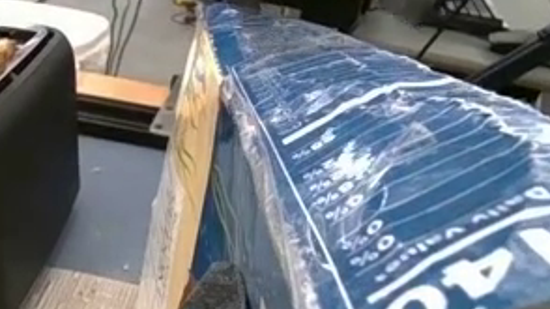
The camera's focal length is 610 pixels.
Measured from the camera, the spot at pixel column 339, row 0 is 0.993 metres away.
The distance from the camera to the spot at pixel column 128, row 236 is 0.554 metres.
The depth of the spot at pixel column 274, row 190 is 0.098 metres.
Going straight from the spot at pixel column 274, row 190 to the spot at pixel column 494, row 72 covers 0.619 metres.
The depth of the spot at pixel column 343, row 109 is 0.117 metres.
